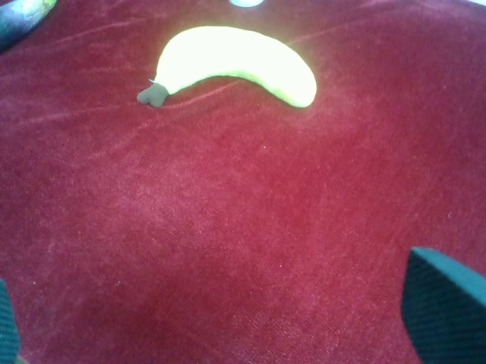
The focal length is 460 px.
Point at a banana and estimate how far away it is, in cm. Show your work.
Pixel: (201, 53)
Endpoints: (157, 66), (308, 66)
Apparent span = 308 - 157 = 151 px
Real span ≈ 15.9 cm
Distance = focal length · real span / apparent span = 460 · 15.9 / 151 = 48.4 cm
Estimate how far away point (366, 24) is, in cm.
54.7
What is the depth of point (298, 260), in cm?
38.5
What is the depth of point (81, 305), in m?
0.372
